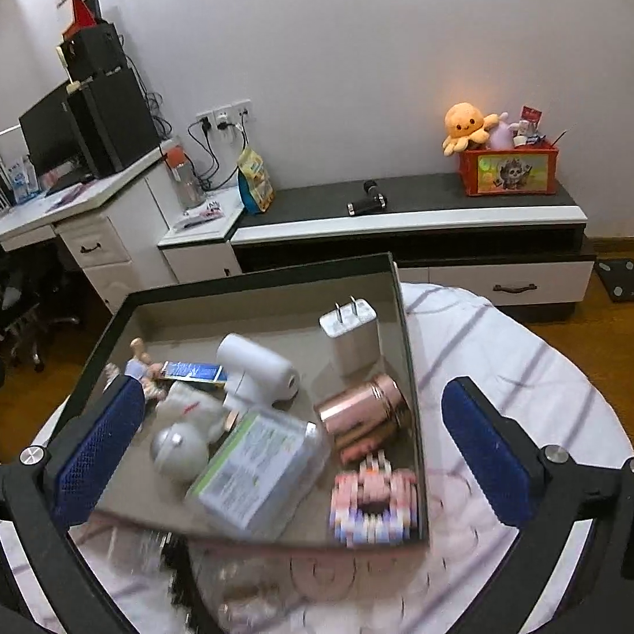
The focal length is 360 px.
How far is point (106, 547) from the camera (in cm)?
19.2
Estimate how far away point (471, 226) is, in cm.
92.2
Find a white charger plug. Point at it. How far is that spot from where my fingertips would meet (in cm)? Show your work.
Where the fingertips would meet: pixel (293, 377), depth ≈ 12.9 cm
White charger plug: pixel (350, 327), depth ≈ 25.4 cm
Forward = object depth − fingertip depth = 25.4 − 12.9 = 12.5 cm
Right of the fingertips ≈ 4.2 cm
Down from the fingertips ≈ -0.2 cm
Total distance = √(forward² + right² + down²) = √(12.5² + 4.2² + (-0.2)²) = 13.2 cm
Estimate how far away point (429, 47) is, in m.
0.942
